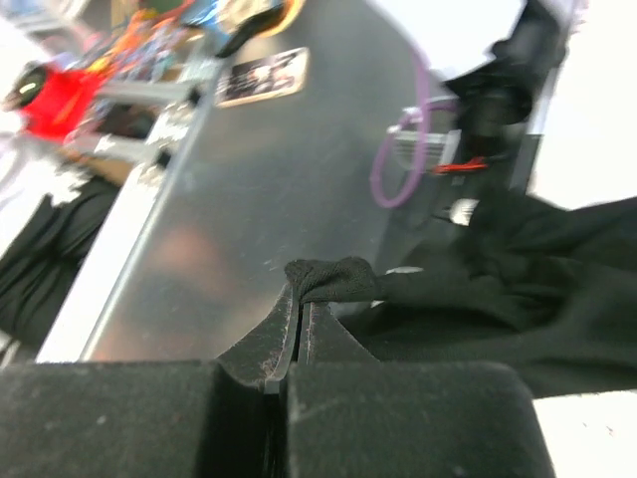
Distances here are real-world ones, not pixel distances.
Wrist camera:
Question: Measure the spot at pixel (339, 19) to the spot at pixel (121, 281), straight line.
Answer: 0.500 metres.

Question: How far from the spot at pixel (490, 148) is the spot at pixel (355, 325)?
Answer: 0.220 metres.

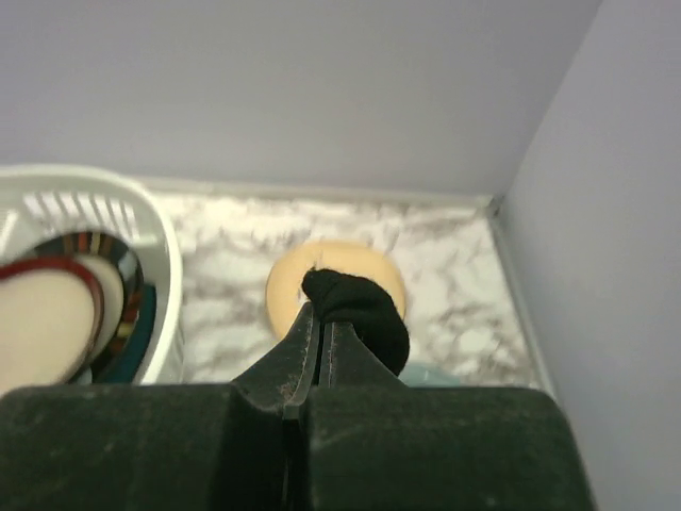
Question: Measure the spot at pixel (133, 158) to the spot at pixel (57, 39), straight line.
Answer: 0.201 metres.

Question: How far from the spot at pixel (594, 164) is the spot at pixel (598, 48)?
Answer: 0.150 metres.

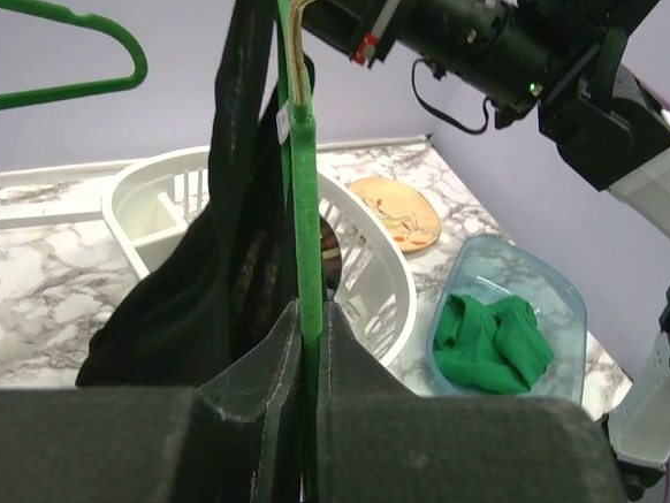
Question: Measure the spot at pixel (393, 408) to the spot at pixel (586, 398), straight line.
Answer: 0.893 metres.

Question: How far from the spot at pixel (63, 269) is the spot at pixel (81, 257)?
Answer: 0.030 metres.

